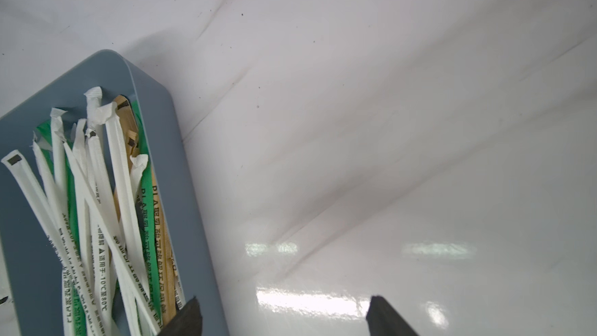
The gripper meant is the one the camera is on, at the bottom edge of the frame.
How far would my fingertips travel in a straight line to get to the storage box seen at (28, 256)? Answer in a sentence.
The storage box seen at (28, 256) sits 257 millimetres from the gripper's fingertips.
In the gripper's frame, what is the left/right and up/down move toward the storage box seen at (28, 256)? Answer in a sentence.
The alignment correction needed for the storage box seen at (28, 256) in the gripper's frame is 233 millimetres to the left and 54 millimetres down.
